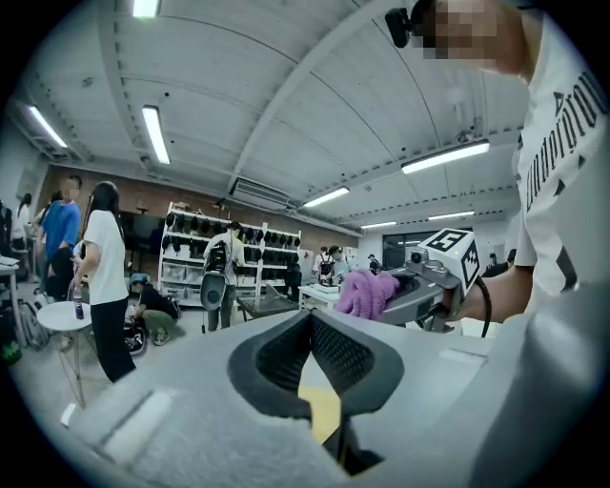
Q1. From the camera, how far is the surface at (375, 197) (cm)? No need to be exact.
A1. 364 centimetres

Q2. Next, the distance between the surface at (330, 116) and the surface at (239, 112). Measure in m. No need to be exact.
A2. 1.20 metres

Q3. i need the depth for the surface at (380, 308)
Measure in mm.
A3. 139 millimetres

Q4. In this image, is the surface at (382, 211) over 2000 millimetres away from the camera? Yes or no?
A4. Yes

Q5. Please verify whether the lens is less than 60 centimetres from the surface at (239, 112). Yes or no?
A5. No

